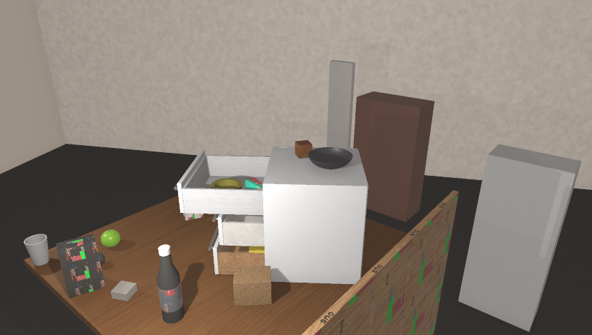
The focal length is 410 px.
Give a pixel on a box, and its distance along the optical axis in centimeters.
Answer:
(80, 265), 123.0 centimeters

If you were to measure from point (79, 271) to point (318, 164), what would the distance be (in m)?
0.786

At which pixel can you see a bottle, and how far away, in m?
(169, 287), 1.109 m

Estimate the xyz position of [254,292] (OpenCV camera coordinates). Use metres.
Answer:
(-0.121, 0.366, 1.207)

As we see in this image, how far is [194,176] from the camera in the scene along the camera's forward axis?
1329 mm

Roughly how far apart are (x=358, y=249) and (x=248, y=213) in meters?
0.353

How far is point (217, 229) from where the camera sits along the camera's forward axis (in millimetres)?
1492

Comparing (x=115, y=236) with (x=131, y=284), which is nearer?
(x=131, y=284)

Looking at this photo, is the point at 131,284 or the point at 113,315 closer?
the point at 113,315

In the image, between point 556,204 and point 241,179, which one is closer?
point 241,179

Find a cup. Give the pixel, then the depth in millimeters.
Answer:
[38, 248], 1367 millimeters

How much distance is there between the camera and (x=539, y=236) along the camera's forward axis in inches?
86.21

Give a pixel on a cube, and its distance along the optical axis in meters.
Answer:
(302, 149), 1.364 meters

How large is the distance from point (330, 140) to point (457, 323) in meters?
1.399

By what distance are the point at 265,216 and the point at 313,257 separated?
20.6 cm

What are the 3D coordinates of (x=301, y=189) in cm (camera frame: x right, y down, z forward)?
(1.5, 6.4, 119.3)

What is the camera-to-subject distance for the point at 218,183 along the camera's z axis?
135.2 cm

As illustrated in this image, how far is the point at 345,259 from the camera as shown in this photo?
50.44 inches

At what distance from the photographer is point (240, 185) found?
1320mm

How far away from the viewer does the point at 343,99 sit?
2727mm

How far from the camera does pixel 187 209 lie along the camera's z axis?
1253 mm
